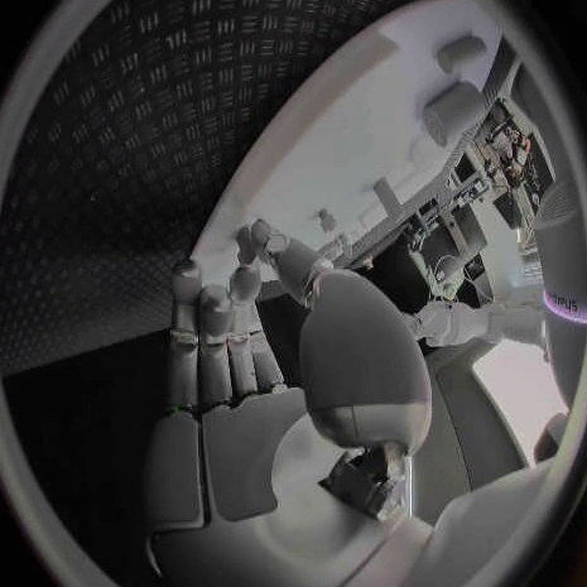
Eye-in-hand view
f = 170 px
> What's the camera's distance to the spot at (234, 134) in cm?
6.7 cm
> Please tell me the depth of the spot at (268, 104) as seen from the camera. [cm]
6.2 cm
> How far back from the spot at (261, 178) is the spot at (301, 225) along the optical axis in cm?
6.2 cm
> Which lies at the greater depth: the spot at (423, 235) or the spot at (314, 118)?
The spot at (423, 235)
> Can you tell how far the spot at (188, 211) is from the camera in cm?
8.8 cm
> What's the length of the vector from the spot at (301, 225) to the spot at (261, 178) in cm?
6.6 cm
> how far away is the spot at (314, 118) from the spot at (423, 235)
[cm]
132.6 cm
